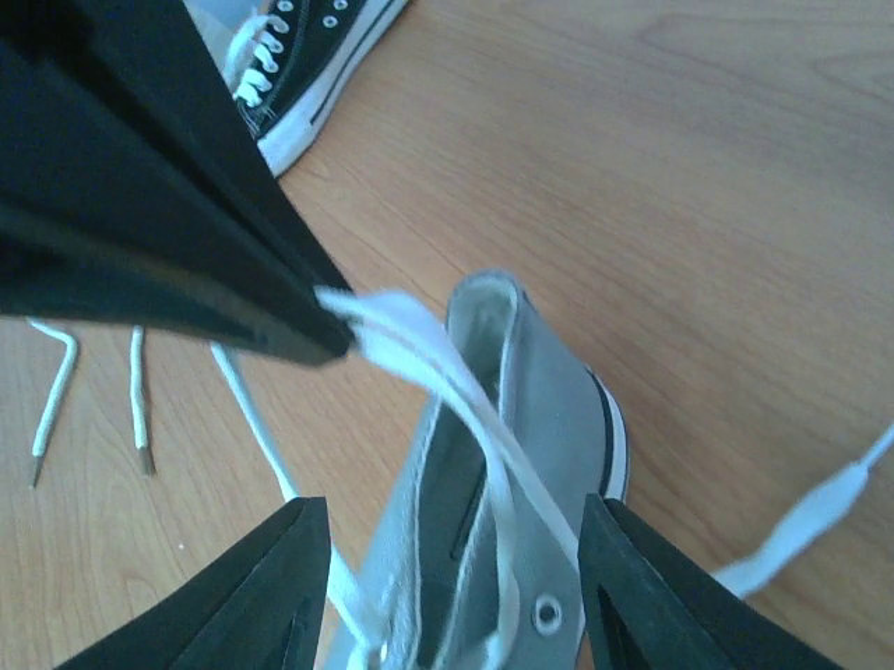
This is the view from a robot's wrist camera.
How far to the side of the end effector does the black sneaker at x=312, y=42 lie? No need to be exact.

10 centimetres left

how far do the fingers have to go forward to get to the black sneaker
No need to be exact.

35 centimetres

In its own camera frame, must the tool tip rise or drop to point straight at the black sneaker?

Up

